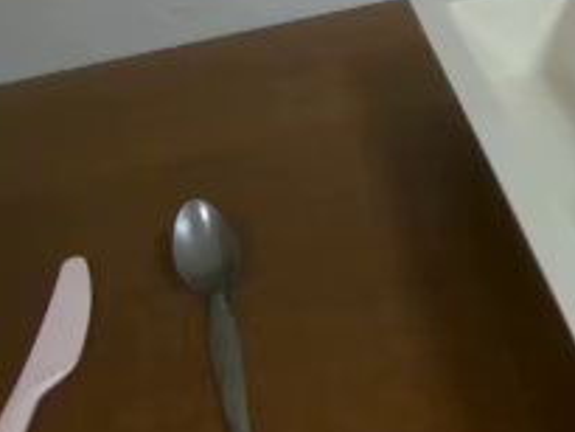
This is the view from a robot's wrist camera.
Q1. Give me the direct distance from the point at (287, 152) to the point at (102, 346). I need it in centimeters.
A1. Roughly 15cm in a straight line.

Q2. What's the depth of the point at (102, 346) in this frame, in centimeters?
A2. Around 38cm.

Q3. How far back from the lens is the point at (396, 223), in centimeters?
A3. Depth: 41cm.

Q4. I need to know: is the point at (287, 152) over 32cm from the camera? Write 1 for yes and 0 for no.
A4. 1

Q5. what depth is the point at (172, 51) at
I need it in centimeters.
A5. Approximately 61cm.

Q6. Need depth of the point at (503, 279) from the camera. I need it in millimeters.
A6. 365mm, roughly.

